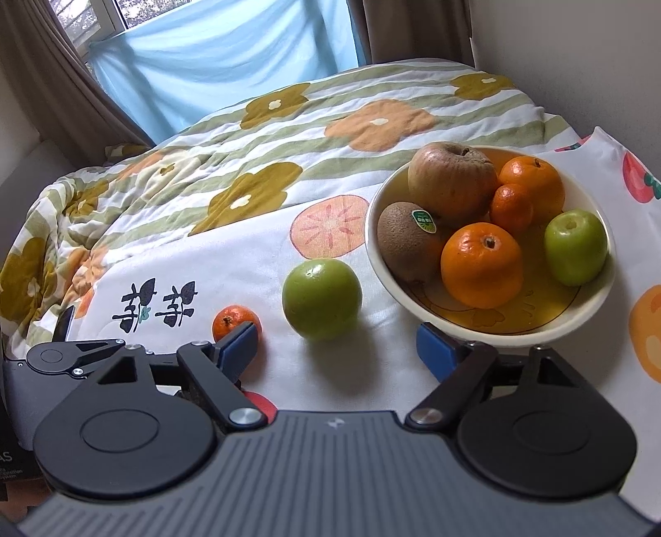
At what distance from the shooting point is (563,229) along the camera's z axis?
162 mm

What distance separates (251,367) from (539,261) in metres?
0.227

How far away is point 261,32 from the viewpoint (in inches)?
44.53

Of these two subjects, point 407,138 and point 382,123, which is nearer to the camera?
point 407,138

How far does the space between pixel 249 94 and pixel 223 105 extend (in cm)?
14.6

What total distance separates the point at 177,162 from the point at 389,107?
2.359 ft

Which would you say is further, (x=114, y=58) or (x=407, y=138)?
(x=114, y=58)

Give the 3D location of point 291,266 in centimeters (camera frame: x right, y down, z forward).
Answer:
(-3.7, 1.0, 26.8)

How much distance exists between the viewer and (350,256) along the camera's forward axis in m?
0.258

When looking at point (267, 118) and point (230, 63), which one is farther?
point (230, 63)

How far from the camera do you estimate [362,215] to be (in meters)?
0.287

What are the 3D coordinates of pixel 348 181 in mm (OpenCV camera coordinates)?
(29, -149, 615)

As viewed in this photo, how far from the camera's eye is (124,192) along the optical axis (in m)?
0.907

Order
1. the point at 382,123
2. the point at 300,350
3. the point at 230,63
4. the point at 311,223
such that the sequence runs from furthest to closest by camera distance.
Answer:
1. the point at 230,63
2. the point at 382,123
3. the point at 311,223
4. the point at 300,350

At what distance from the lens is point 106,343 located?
176mm

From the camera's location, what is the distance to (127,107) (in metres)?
1.226

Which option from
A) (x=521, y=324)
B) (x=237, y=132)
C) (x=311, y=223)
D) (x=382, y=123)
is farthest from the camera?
(x=237, y=132)

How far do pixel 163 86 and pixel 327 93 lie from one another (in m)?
0.922

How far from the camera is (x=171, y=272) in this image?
1.004 feet

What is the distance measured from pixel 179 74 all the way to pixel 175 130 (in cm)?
31.7

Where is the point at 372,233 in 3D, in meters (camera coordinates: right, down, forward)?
(0.028, -0.015, 0.221)

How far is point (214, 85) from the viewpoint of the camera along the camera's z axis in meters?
1.272

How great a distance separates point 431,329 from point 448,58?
57.84 inches
